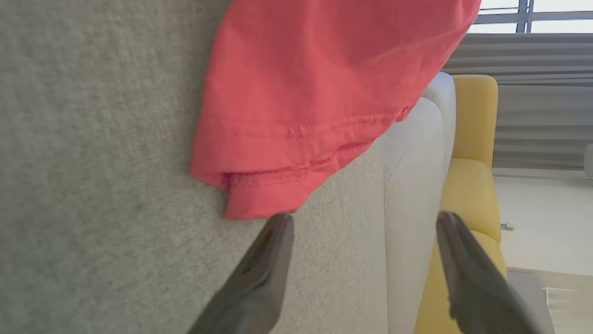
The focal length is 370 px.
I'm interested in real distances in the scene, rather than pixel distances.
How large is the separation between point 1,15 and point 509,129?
12.501 feet

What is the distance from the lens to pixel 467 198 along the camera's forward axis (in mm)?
1900

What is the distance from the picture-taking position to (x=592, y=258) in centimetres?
173.3

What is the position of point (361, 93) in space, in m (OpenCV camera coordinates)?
(0.032, -0.036, 0.182)

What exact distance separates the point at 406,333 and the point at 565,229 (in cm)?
193.7

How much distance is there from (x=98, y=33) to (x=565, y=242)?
2519mm

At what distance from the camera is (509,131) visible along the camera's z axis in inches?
128.41

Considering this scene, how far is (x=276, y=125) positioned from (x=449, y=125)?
1975mm

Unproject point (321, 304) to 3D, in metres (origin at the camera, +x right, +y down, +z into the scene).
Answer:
(0.016, 0.089, 0.233)

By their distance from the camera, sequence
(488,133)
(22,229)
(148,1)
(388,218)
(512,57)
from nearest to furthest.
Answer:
(22,229) < (148,1) < (388,218) < (488,133) < (512,57)

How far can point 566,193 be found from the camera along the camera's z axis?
2.614m

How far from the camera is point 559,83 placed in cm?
298.0

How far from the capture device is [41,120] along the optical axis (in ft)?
0.315

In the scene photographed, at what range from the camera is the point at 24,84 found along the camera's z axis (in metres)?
0.093

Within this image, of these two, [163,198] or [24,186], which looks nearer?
[24,186]

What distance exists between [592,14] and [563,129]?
1016mm

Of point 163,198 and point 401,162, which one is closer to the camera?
point 163,198

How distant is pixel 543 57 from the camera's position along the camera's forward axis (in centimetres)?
299.2

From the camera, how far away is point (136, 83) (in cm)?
11.6

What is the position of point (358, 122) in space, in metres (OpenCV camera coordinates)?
(0.033, -0.023, 0.193)

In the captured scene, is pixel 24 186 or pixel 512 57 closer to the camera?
pixel 24 186

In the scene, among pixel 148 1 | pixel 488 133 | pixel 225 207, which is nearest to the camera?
pixel 148 1

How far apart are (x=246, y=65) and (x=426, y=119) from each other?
1.126m
